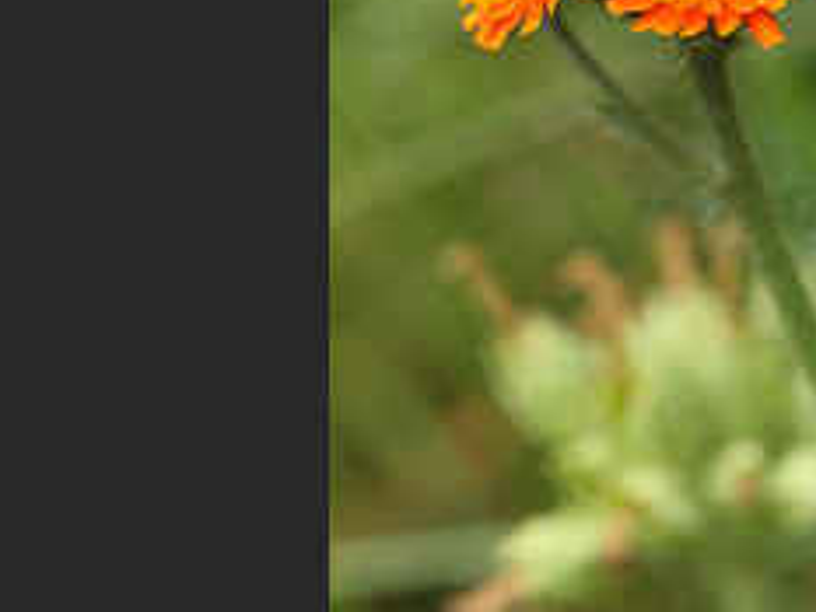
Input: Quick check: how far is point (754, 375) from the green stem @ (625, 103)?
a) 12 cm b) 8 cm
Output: b
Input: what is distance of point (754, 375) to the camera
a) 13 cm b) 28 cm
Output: b
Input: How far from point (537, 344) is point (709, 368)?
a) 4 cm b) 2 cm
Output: b
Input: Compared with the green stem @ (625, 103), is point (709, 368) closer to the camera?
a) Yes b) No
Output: b
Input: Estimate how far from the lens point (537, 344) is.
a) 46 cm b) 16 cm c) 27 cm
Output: c
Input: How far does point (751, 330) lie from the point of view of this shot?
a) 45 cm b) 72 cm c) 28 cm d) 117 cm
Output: c
